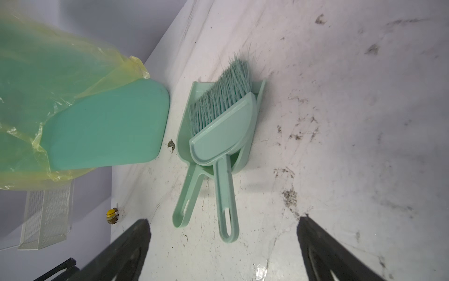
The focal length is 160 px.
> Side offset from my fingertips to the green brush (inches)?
0.2 in right
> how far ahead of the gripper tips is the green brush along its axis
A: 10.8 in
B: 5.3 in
B
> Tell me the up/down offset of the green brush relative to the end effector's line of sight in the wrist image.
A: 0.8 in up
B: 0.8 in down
A
